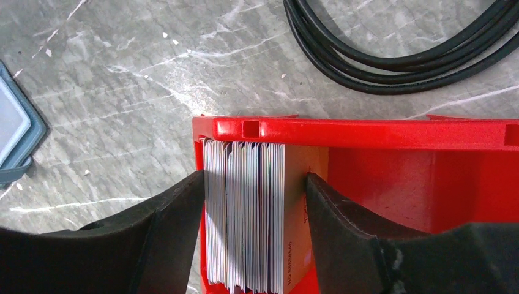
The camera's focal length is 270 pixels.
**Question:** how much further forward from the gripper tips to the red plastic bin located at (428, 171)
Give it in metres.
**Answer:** 0.009 metres

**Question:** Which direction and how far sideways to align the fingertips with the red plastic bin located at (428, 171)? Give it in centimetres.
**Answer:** Right: 10.4 centimetres

